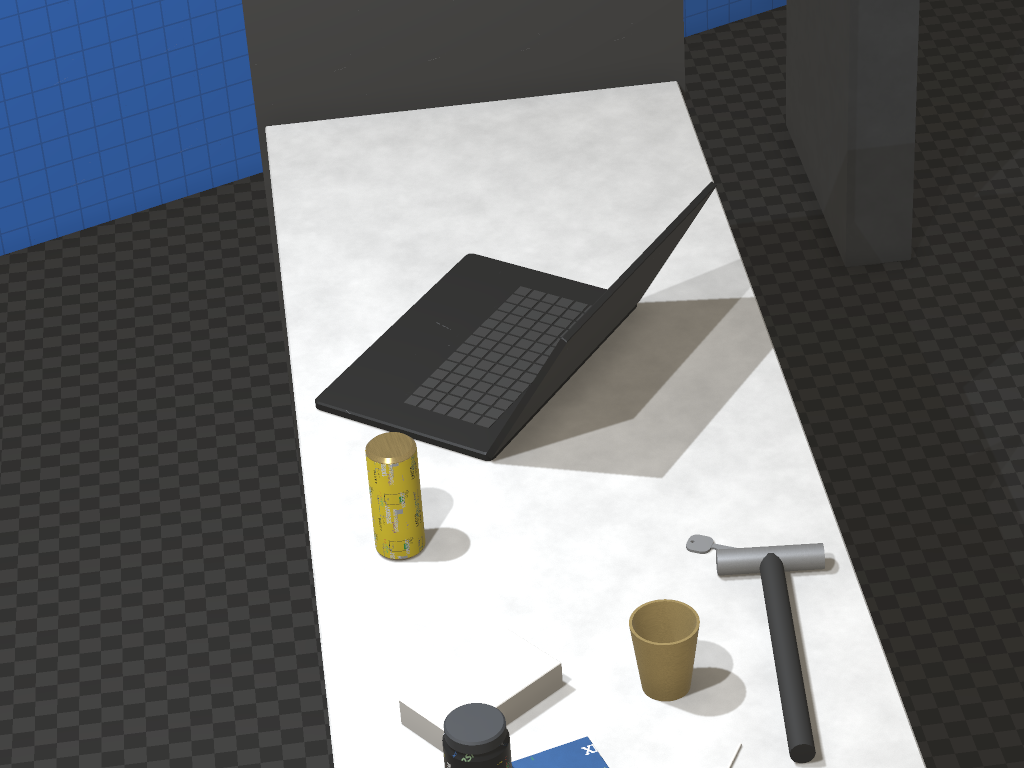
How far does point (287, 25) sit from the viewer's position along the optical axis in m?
3.607

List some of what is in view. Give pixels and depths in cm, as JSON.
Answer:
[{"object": "box", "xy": [485, 679], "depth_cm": 271.3}, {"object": "jar", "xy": [476, 738], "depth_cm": 247.6}]

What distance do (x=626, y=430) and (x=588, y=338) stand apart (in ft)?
0.372

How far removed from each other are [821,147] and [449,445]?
2180 millimetres

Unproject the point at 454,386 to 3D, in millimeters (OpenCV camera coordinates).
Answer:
(-65, 3, 3155)

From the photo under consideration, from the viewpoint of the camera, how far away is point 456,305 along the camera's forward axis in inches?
129.54

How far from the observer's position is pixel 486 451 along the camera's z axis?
3.051 meters

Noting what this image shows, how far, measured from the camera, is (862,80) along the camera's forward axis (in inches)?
188.42

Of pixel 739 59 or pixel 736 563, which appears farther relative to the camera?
pixel 739 59

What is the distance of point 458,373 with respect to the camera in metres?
3.174

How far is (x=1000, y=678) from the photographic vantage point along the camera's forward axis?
13.417 feet

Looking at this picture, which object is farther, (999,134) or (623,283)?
(999,134)

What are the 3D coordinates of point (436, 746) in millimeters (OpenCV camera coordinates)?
(-73, 349, 2682)

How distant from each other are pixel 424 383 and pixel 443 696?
0.556 m

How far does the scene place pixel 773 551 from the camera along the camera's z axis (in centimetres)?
285.9

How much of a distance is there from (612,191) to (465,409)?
50.6cm

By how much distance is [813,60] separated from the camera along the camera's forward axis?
16.644ft

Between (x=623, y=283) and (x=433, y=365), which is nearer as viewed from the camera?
(x=623, y=283)
